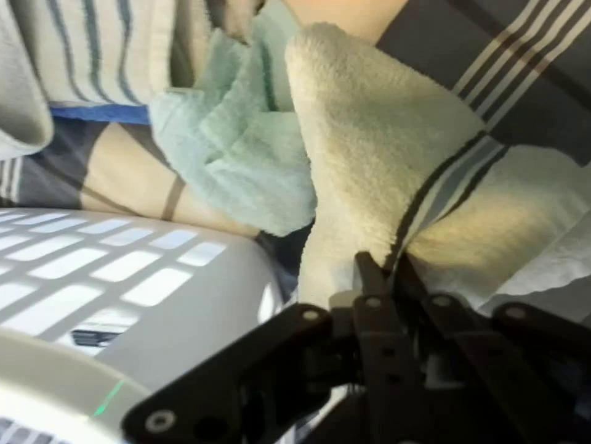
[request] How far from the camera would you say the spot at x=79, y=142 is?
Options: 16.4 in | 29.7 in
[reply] 16.4 in
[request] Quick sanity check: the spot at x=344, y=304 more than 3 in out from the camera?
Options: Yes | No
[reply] Yes
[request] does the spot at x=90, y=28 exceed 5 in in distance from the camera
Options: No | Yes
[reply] Yes
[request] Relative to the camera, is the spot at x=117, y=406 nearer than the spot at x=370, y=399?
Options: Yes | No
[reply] No
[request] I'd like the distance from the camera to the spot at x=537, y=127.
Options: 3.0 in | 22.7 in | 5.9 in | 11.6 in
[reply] 11.6 in
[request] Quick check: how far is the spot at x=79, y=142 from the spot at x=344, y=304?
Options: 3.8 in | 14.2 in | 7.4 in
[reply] 14.2 in
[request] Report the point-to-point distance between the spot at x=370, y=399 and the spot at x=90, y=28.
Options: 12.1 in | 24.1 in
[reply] 12.1 in
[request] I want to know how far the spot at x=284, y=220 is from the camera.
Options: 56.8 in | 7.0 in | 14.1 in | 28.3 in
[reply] 14.1 in
